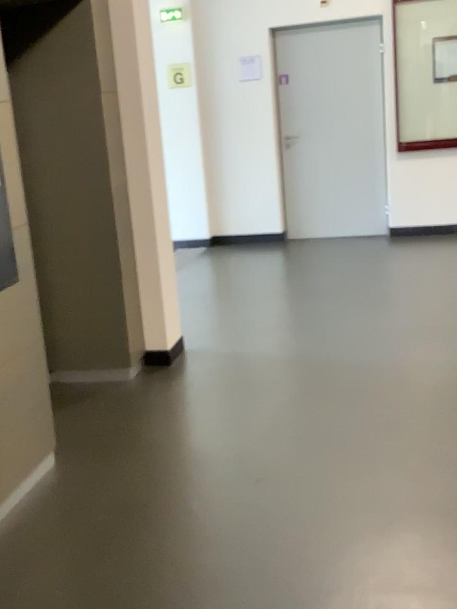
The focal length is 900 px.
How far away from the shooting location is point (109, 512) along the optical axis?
347cm

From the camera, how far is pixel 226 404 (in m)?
4.54

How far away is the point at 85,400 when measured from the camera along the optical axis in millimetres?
4745

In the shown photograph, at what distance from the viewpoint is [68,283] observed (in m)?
4.91

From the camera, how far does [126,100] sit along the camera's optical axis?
15.9ft

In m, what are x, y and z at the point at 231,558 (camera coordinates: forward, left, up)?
(3.07, -0.01, -0.87)

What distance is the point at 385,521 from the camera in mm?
3255

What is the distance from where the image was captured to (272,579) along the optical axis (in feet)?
9.60

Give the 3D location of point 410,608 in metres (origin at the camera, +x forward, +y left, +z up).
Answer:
(2.72, -0.54, -0.91)

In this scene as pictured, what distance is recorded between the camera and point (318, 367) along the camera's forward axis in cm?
498

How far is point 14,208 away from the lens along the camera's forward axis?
12.1ft
